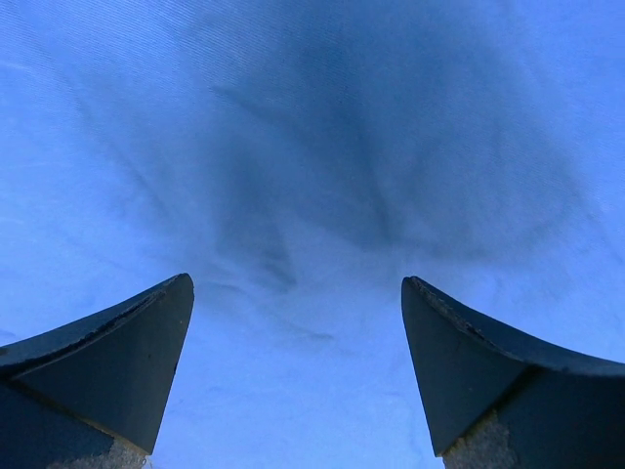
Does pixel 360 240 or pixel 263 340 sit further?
pixel 263 340

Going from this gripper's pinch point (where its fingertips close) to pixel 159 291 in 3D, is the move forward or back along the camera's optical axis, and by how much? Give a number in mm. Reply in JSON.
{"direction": "back", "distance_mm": 29}

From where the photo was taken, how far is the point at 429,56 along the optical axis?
111mm

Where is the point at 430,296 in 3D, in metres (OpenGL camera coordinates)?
(0.037, -0.018, -0.118)

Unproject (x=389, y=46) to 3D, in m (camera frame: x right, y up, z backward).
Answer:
(0.023, 0.056, -0.111)

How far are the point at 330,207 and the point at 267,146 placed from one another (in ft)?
0.109

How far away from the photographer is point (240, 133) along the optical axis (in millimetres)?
133

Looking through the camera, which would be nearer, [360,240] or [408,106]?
[408,106]

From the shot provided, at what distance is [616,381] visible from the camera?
45 millimetres

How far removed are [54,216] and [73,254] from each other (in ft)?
0.071

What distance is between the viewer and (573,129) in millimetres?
119

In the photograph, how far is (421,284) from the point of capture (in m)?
0.130

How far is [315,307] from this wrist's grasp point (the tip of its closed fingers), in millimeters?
36

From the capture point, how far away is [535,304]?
0.539ft

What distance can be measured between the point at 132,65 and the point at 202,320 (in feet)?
0.405

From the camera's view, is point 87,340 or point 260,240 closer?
point 87,340

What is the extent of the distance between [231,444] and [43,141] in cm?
23.3

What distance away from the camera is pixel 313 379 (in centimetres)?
21.7

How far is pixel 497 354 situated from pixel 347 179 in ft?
0.267

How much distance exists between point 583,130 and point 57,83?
17.4 centimetres

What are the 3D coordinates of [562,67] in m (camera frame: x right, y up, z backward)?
(0.072, 0.049, -0.109)

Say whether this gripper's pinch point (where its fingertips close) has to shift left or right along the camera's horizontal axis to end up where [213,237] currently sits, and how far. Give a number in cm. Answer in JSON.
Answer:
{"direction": "left", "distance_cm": 3.6}

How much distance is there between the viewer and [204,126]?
133 mm

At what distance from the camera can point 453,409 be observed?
9.6 cm

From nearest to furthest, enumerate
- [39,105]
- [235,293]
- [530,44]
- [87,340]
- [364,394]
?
[87,340] → [530,44] → [39,105] → [235,293] → [364,394]

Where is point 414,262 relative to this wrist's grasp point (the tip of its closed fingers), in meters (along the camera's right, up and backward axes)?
(0.048, 0.007, -0.009)

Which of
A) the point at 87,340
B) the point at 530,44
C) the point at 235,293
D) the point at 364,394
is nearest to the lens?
the point at 87,340
